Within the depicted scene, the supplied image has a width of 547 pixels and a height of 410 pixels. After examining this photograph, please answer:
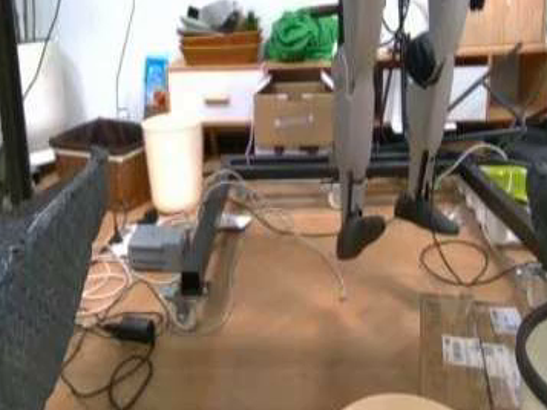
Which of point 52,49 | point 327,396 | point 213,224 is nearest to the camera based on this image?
point 327,396

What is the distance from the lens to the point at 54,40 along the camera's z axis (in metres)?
2.45

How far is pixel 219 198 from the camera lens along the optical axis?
1.72m

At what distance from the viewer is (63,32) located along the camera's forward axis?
8.797ft

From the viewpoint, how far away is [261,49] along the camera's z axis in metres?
2.44

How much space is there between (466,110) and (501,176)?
19.63 inches

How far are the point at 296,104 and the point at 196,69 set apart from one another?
0.53m

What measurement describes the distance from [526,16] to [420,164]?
133.0 cm

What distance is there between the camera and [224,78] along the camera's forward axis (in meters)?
2.37

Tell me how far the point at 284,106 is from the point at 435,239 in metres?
0.80

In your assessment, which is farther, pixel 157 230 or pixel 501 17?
pixel 501 17

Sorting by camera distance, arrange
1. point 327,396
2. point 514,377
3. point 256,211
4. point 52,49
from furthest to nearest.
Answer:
point 52,49 → point 256,211 → point 327,396 → point 514,377

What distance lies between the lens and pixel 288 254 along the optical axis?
1737 millimetres

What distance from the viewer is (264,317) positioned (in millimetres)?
1428

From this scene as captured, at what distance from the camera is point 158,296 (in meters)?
1.52

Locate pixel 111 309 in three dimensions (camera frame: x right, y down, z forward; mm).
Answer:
(-477, 230, 1467)

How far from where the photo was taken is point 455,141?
2.18 meters

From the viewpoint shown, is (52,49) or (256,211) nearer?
(256,211)

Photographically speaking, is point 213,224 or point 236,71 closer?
point 213,224

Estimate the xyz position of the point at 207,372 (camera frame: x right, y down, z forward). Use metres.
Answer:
(-0.163, 0.309, 1.244)

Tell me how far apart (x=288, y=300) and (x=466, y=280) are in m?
0.55

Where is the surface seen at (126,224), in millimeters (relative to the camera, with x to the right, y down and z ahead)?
(-588, 56, 1986)

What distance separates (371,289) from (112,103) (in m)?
1.83
